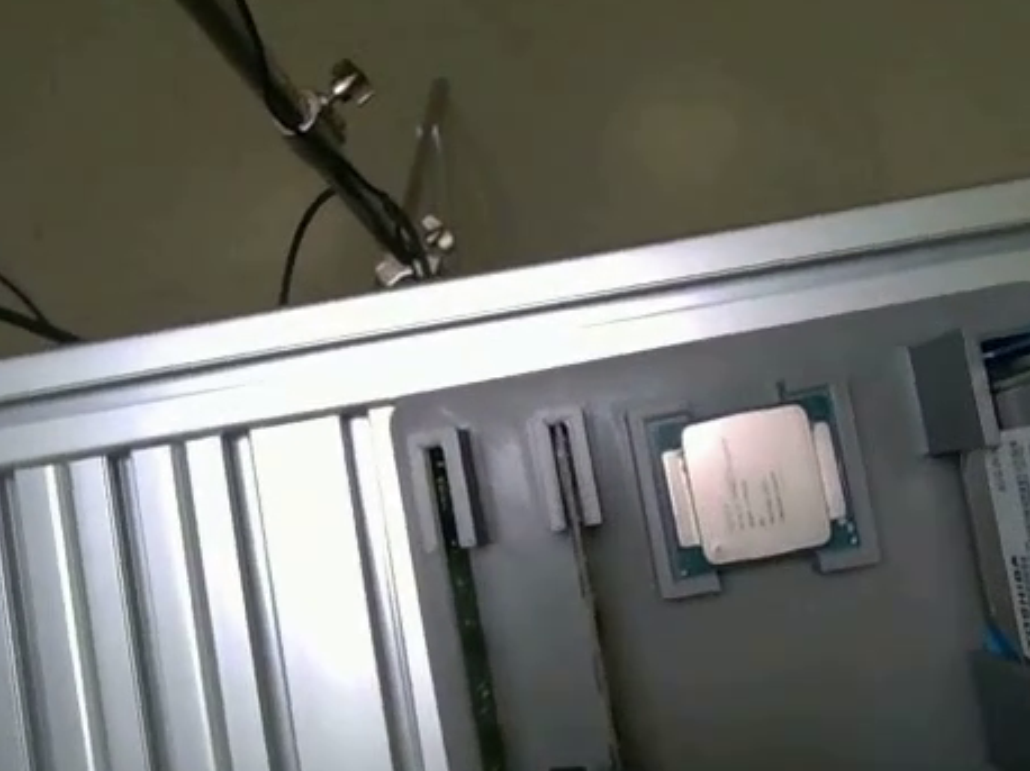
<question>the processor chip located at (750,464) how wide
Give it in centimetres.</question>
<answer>~3.8 cm</answer>
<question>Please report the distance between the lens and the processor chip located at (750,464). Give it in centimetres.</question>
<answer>~25.2 cm</answer>
